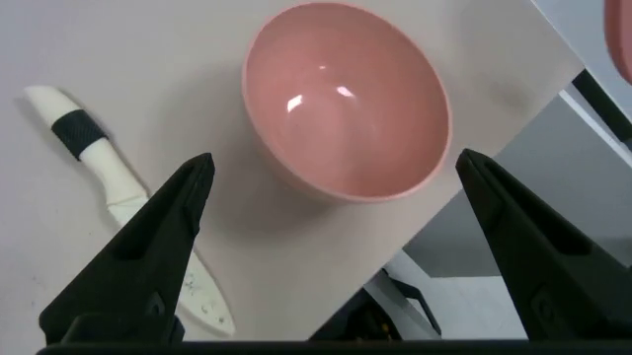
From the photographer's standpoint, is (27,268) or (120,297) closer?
(120,297)

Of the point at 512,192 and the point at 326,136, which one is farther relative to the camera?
the point at 326,136

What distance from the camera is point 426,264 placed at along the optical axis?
0.979 m

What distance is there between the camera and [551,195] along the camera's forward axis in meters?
0.558

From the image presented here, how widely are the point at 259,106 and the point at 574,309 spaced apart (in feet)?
0.696

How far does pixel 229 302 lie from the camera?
0.222 m

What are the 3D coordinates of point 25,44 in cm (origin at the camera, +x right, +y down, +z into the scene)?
(-21.0, -10.0, 23.5)

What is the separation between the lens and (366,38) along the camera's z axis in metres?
0.255

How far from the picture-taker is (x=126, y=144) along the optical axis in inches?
9.21

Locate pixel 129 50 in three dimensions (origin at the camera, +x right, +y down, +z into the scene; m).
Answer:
(-0.147, -0.104, 0.257)

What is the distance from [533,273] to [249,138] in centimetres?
21.9

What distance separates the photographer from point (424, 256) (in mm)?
957

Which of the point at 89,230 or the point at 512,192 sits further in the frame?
the point at 89,230

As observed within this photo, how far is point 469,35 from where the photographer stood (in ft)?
1.296

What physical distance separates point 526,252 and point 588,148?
518 mm

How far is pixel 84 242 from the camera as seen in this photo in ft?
0.681

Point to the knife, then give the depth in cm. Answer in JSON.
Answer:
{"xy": [109, 177], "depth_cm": 21.3}

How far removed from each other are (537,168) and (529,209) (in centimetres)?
54.3
